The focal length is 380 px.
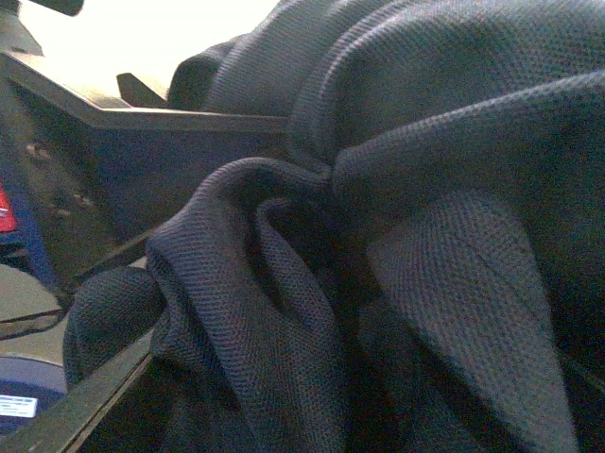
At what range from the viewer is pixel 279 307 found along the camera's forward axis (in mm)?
77

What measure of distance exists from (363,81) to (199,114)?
41 millimetres

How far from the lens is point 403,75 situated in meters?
0.065

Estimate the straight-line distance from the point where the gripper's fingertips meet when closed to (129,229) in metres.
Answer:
0.060

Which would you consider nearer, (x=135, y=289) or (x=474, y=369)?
(x=474, y=369)

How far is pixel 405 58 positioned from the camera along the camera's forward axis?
0.063 metres

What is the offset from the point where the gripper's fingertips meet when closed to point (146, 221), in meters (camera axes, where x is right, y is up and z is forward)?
(-0.051, 0.025, 0.004)

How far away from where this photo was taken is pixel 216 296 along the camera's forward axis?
68 mm

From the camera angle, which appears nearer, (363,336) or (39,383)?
(363,336)

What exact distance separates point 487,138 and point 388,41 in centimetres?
2.4

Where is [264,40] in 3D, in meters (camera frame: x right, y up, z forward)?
(-0.009, 0.046, 0.089)

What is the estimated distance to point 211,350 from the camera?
74mm

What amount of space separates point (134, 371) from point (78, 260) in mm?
38

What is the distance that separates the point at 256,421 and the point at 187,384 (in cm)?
2.0

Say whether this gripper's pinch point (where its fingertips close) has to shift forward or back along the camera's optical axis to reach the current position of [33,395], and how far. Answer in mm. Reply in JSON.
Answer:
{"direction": "forward", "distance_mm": 358}

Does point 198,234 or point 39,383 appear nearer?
point 198,234

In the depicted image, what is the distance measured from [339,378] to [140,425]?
0.133 feet

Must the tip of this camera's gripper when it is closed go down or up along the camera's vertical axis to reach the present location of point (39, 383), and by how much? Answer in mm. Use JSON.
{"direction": "down", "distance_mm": 169}

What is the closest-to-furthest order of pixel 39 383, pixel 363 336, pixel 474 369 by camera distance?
pixel 474 369 → pixel 363 336 → pixel 39 383

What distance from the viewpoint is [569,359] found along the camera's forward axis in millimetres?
71

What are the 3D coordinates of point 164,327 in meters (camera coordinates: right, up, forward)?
(-0.030, -0.021, 0.081)

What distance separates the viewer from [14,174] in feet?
0.267

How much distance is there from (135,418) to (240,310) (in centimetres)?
3.0

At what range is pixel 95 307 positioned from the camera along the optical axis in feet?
0.276

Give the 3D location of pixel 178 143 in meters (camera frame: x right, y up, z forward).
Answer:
(-0.031, 0.022, 0.093)

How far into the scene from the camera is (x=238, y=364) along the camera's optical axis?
0.067m

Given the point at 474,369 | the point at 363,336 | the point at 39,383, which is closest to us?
the point at 474,369
